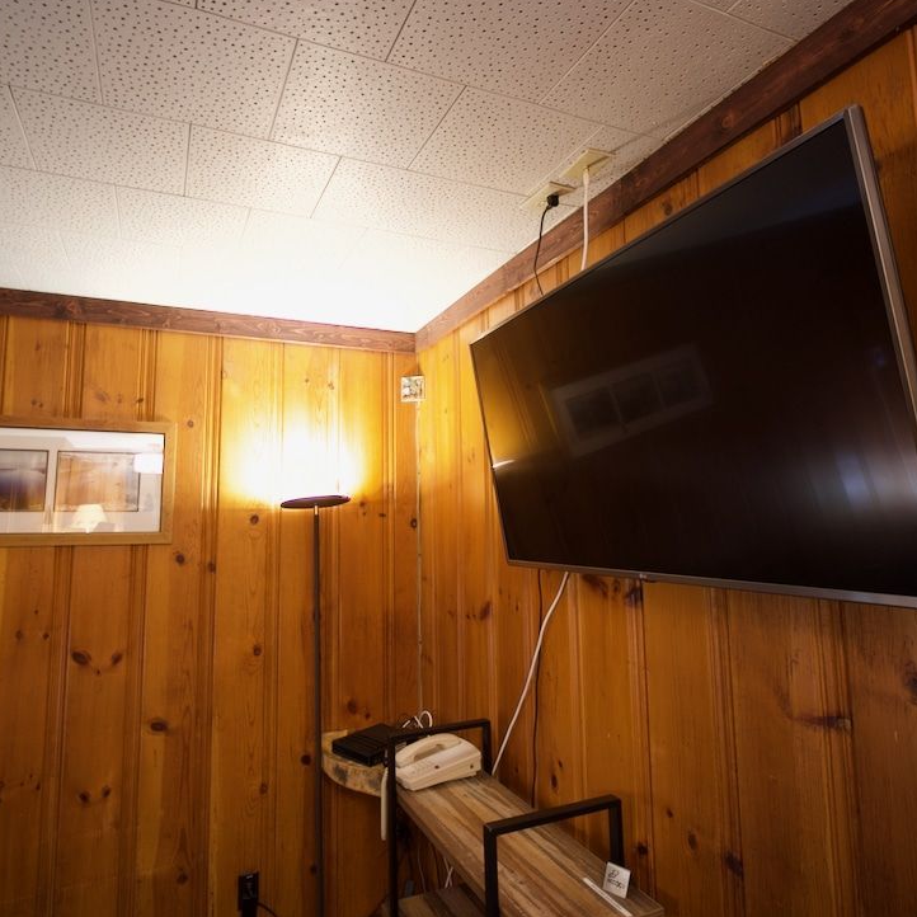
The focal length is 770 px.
**Question:** what's the real distance the black cable at x=540, y=241 to the white electrical cable at x=530, y=669
Measure in feet. Just the number.
**Answer:** 3.2

